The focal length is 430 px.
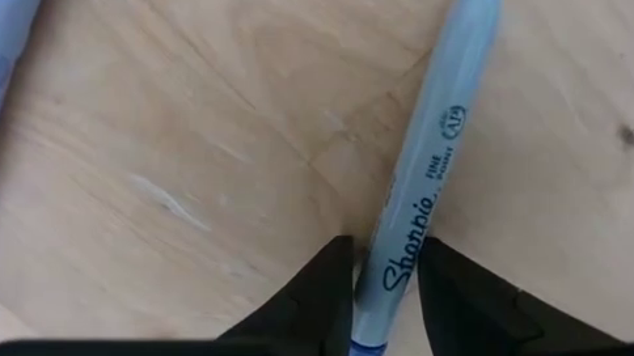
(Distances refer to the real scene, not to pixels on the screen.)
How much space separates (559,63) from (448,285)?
0.172 ft

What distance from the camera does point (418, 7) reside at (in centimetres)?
8.6

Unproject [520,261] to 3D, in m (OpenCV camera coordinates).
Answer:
(0.050, 0.021, 0.101)

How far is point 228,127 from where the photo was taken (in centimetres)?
9.8

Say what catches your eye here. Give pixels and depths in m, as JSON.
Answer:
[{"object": "bluish marker", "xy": [425, 191], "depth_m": 0.089}]

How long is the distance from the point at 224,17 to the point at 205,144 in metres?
0.028

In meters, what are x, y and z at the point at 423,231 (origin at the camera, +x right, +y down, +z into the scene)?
(0.024, 0.012, 0.092)

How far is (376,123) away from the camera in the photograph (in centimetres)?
9.4

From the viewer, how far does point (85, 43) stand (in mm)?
95

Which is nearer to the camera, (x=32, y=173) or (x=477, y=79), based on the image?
(x=477, y=79)

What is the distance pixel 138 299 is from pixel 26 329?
35 millimetres

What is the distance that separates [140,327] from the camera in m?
0.118

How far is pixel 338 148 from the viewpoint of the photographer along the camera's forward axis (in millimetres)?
97

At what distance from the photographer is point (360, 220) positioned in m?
0.102

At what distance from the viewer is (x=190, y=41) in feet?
0.304

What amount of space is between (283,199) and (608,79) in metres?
0.076

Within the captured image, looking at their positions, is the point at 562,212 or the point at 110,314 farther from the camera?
the point at 110,314
